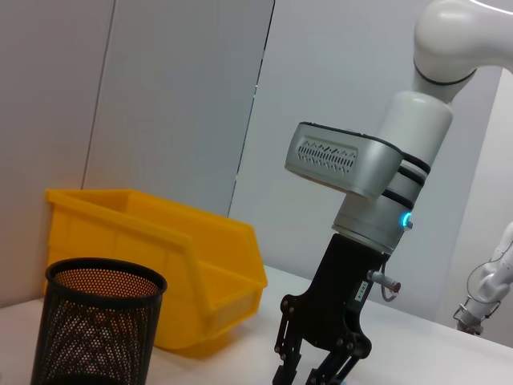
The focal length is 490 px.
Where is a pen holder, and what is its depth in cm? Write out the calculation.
Location: (97, 329)
Edges: (41, 317), (154, 333)
Apparent span = sqrt((154 - 41)^2 + (333 - 317)^2) = 114 px
Real span: about 7.6 cm
Depth = focal length * real span / apparent span = 490 * 7.6 / 114 = 32.7 cm
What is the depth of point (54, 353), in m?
0.317
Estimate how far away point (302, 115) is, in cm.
88.8
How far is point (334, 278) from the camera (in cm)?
41.6
